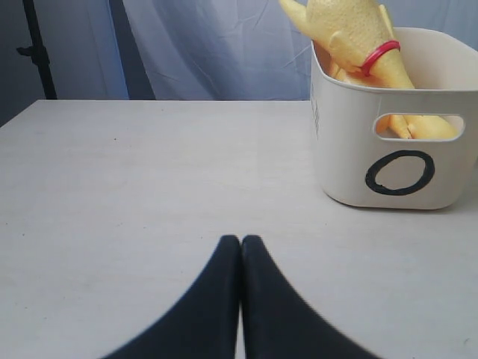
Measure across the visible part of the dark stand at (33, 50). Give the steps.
True span ≈ 5.7 cm
Opposite edges: (21, 54), (45, 48)
Span in pixels = √((45 - 21)² + (54 - 48)²) = 25 px
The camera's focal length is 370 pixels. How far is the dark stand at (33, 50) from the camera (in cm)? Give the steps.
Depth = focal length × true span / span in pixels = 370 × 5.7 / 25 = 84.4 cm
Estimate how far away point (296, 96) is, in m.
0.86
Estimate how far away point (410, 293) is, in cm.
32.6
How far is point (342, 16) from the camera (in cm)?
45.1
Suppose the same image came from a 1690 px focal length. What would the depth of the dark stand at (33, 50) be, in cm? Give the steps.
Depth = focal length × true span / span in pixels = 1690 × 5.7 / 25 = 385.3 cm
